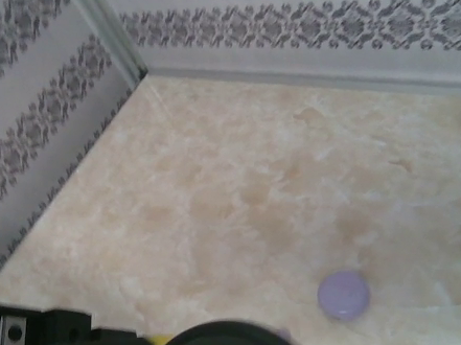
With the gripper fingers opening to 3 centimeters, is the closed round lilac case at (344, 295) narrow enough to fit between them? no
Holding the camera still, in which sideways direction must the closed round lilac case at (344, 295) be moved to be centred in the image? left
